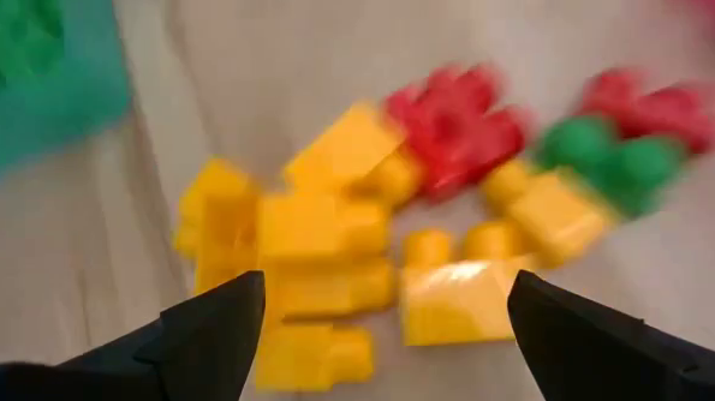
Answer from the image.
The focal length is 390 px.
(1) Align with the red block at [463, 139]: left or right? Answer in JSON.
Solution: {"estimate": "right"}
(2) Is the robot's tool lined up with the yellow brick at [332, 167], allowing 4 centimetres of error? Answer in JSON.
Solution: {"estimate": true}
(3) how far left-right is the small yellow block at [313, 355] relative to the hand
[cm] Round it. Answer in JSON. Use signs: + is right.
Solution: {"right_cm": -3}
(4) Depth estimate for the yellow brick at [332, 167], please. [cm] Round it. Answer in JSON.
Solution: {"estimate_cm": 22}
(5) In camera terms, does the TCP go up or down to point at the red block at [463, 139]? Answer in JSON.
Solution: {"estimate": "up"}
